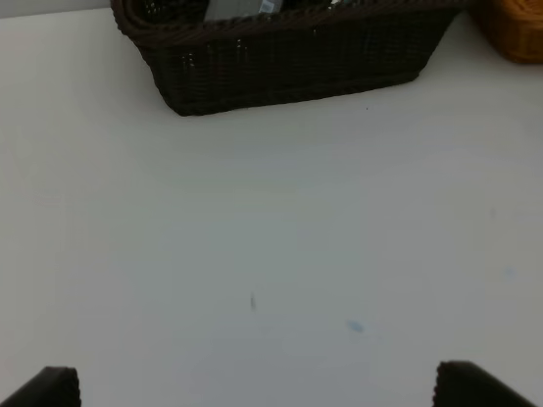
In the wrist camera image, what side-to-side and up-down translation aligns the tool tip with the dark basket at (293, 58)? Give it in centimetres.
4.6 cm to the right and 1.7 cm up
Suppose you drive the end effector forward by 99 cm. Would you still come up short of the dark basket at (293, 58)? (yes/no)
no
